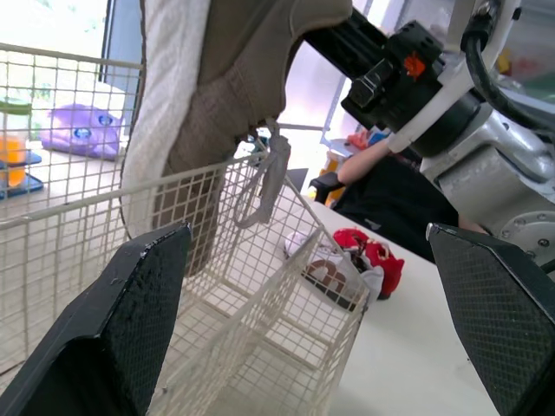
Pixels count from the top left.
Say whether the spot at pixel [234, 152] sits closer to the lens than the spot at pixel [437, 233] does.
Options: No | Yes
No
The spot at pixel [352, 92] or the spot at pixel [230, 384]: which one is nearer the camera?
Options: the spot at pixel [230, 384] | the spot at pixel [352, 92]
the spot at pixel [352, 92]
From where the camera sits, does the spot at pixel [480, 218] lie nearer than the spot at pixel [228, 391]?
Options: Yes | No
Yes
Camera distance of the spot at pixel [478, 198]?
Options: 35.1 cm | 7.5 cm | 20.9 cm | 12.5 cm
20.9 cm
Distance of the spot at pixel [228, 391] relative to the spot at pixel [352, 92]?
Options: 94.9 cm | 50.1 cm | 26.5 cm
26.5 cm
